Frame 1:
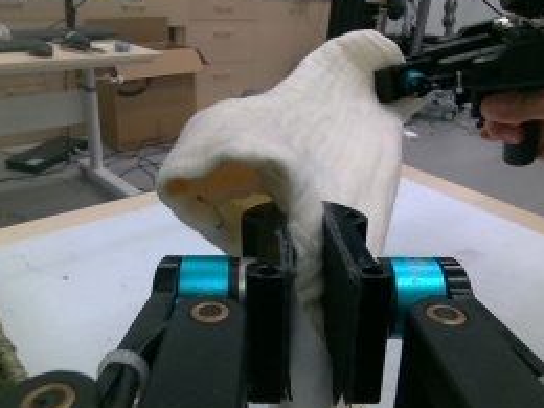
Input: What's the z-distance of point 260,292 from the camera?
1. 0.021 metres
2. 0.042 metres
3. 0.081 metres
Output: 3
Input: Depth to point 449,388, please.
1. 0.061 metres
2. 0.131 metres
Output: 1
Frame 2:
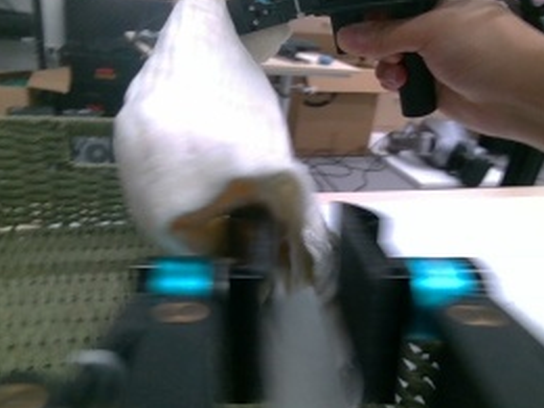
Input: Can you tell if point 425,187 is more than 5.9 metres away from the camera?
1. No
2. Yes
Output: 1
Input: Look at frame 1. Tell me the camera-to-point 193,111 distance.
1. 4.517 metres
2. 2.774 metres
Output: 2
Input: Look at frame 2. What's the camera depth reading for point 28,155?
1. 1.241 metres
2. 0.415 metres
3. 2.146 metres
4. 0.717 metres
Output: 2
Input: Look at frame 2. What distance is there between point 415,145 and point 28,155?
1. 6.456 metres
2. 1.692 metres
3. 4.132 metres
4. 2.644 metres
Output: 4
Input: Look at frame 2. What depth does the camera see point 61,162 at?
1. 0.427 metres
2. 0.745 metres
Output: 1
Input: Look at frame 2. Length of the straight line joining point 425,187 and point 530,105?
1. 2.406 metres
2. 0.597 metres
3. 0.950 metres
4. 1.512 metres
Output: 1
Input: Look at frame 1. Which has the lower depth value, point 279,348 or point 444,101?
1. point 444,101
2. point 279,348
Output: 2
